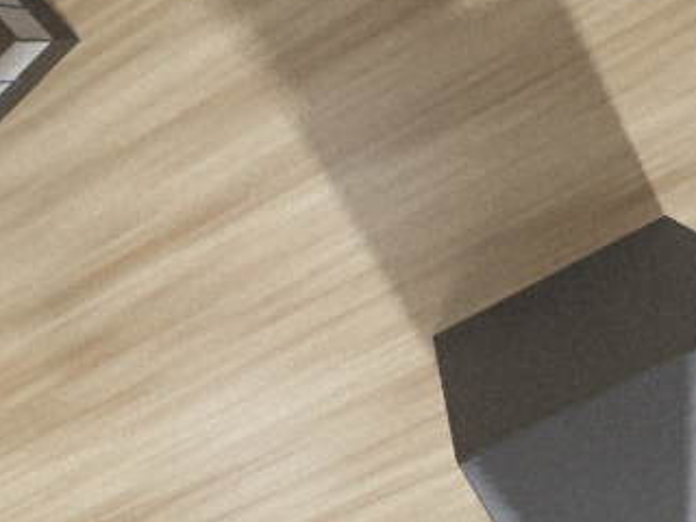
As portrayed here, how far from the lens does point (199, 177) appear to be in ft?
0.358

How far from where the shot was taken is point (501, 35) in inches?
4.04

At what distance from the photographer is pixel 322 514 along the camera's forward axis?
4.86 inches

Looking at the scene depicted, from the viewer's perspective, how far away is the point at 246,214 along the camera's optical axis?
0.362 feet

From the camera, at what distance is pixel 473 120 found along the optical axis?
0.346 feet

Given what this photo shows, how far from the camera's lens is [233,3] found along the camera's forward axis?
10.3 centimetres

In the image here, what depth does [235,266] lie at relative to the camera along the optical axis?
112mm

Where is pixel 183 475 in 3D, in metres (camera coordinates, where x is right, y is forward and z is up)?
(-0.028, 0.122, -0.036)

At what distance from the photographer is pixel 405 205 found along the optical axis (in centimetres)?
10.9

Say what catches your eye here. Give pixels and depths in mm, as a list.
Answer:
- block (664, 446): 75 mm
